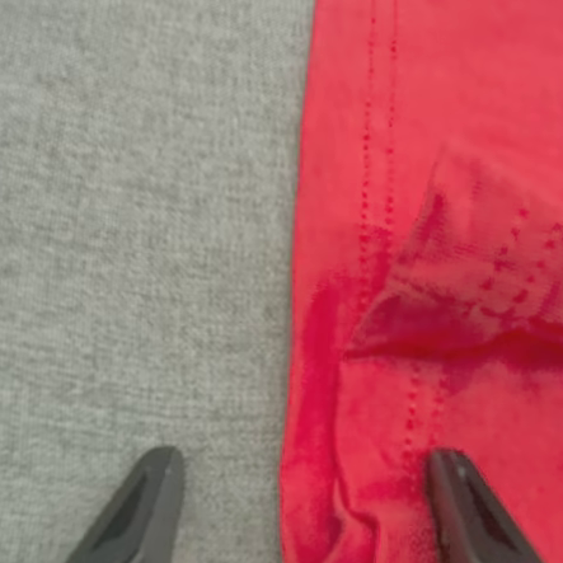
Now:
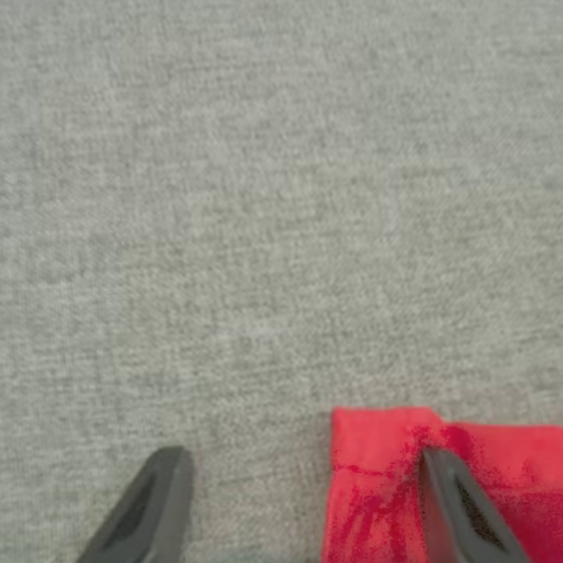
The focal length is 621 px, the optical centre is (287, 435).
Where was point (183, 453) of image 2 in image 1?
moved
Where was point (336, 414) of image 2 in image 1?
moved
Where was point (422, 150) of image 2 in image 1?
out of view
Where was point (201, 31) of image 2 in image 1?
out of view
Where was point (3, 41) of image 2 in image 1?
out of view
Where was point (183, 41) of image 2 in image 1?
out of view
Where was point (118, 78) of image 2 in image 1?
out of view
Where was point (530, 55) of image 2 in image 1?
out of view
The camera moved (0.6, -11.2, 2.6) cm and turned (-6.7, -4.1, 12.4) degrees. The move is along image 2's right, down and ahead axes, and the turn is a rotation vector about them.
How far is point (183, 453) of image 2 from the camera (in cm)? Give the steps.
In image 1: it moved, so can't triangulate
Depth by eye ≈ 9.2 cm
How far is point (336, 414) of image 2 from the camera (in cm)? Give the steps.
In image 1: it moved, so can't triangulate
Depth by eye ≈ 9.7 cm
